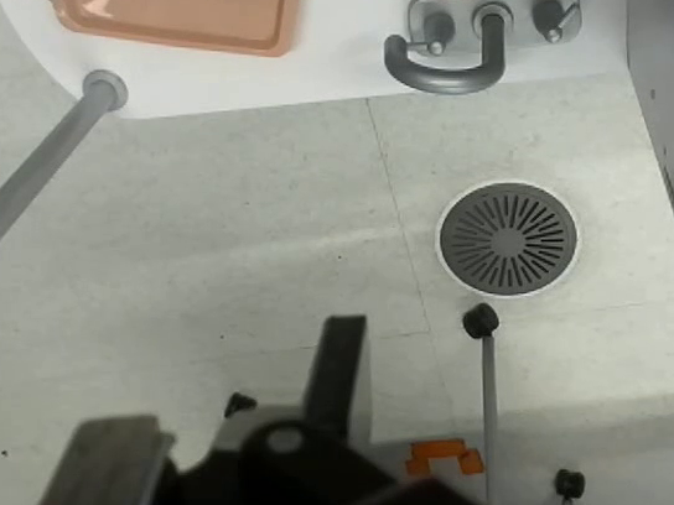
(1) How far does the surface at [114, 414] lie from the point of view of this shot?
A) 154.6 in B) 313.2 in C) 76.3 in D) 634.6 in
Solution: C)
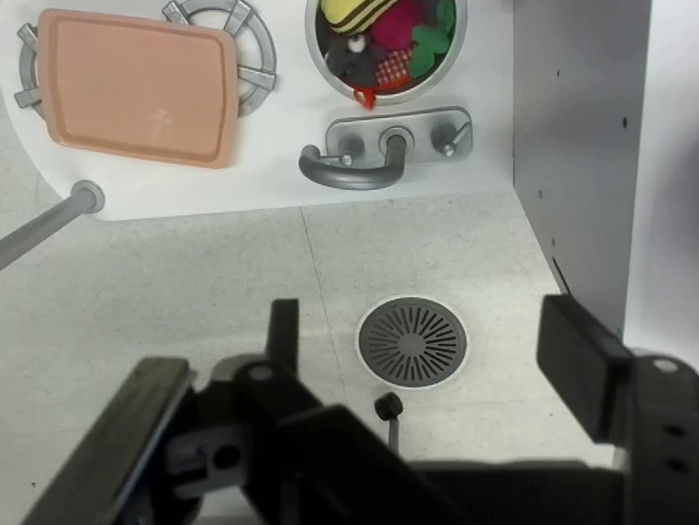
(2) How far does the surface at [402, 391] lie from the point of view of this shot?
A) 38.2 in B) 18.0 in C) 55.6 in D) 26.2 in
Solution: C)
